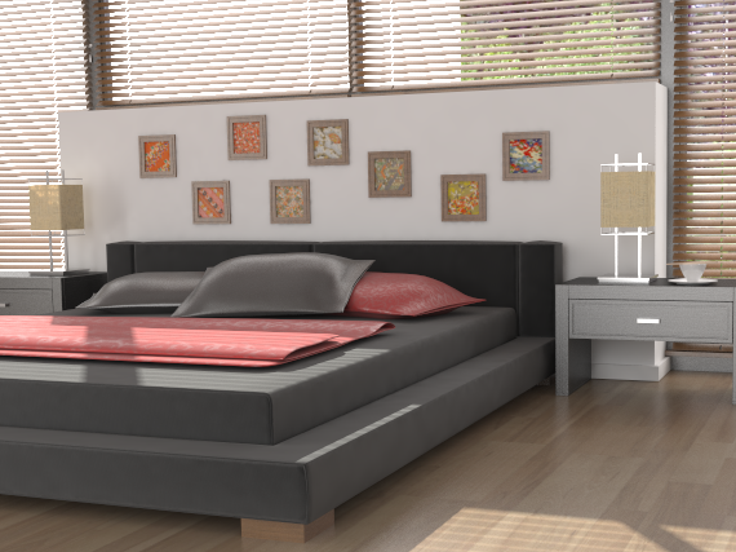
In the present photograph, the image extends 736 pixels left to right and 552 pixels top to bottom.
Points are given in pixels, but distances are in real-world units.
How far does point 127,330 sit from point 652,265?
215 centimetres

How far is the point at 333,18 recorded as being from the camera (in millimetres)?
5435

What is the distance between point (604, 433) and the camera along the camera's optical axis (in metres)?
3.63

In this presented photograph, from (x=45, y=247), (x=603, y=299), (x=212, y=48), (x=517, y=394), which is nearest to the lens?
(x=517, y=394)

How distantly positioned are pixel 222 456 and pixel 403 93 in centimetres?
296

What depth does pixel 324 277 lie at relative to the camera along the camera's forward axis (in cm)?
436

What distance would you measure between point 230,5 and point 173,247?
1.24m

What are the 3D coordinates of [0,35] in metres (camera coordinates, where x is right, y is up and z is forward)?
(-1.93, 1.26, 6.12)

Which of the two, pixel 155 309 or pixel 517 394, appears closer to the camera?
pixel 517 394

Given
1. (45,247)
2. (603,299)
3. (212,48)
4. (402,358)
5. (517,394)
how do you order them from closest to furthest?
(402,358) → (517,394) → (603,299) → (212,48) → (45,247)

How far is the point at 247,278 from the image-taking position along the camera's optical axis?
14.6ft

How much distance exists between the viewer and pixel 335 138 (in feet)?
16.7

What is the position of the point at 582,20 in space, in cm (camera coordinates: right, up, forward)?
(92, 109, 490)

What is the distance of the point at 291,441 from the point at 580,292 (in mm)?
1843

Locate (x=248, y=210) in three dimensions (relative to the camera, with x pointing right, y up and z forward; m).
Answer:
(-0.55, 0.30, 5.31)

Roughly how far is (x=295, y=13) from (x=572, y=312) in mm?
2163

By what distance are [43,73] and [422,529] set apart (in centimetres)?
419

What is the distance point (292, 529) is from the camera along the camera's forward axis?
2.56 m

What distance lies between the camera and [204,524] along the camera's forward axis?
2.72 meters

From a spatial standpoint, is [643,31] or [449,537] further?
[643,31]

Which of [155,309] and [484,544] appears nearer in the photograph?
[484,544]

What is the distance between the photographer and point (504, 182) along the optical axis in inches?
189

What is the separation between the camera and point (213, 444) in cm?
273
